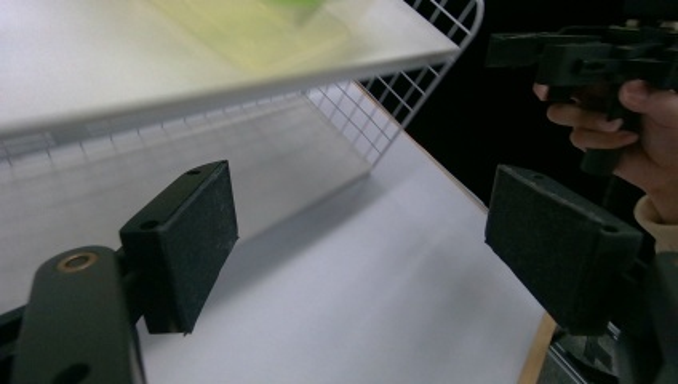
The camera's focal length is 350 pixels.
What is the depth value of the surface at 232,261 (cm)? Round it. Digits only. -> 33
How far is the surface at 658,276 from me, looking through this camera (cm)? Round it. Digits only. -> 6
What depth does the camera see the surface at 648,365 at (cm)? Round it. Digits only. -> 6
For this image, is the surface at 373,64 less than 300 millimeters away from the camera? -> yes
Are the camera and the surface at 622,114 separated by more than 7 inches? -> yes
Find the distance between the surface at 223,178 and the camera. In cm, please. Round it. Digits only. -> 9
